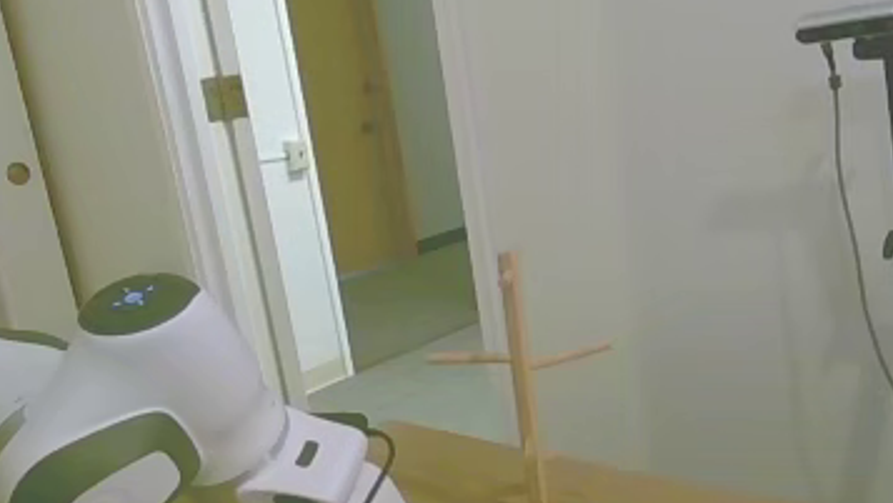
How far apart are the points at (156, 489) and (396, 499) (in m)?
0.18
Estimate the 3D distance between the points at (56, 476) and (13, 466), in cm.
3.0
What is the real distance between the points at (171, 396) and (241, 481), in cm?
8.9
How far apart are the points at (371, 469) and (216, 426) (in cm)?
12.2
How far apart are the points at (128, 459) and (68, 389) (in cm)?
5.5
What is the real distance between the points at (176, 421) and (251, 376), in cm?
5.9
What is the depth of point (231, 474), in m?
0.65
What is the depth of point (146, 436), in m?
0.58
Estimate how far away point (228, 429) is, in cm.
62.9
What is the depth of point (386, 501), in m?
0.70
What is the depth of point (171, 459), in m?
0.59
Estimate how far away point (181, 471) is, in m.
0.60
